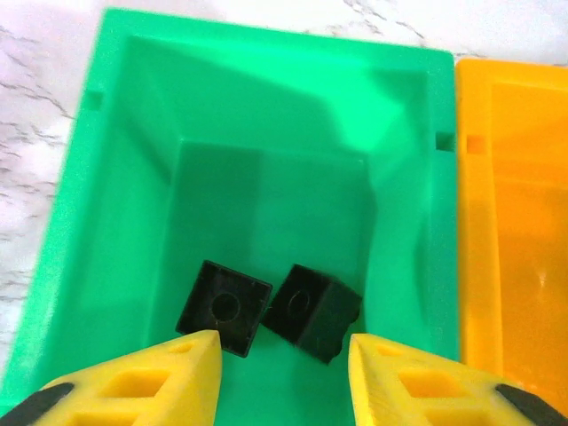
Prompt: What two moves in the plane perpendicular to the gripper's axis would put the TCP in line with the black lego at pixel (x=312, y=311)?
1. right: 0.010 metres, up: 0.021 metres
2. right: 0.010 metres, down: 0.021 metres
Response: 2

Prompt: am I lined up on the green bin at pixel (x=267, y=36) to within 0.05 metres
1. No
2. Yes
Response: 1

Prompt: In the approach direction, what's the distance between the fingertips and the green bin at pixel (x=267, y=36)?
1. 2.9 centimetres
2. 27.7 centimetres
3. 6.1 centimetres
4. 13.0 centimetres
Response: 3

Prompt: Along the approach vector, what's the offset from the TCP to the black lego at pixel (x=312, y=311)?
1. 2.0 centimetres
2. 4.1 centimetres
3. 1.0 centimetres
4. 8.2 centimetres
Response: 2

